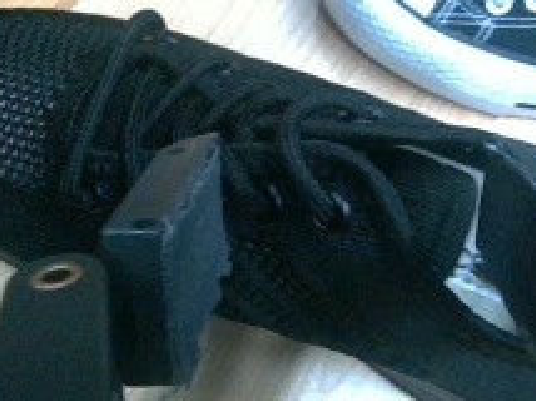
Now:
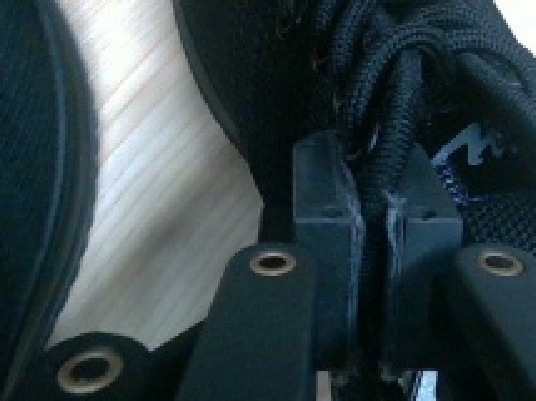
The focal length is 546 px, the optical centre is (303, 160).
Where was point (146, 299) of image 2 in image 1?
out of view
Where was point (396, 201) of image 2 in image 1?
on the gripper
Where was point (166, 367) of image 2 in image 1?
on the gripper
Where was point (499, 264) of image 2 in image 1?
on the gripper
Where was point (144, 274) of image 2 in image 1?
out of view
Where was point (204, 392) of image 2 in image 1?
on the gripper
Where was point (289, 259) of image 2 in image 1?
on the gripper
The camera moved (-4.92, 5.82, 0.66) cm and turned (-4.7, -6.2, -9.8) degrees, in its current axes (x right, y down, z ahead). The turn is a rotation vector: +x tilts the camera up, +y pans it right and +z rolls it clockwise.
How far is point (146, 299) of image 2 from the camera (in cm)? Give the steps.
Same point in image 1: out of view, so can't triangulate
Depth ≈ 18.0 cm
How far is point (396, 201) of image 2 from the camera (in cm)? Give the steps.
Same point in image 1: it moves with the camera, so can't triangulate
Depth ≈ 8.5 cm
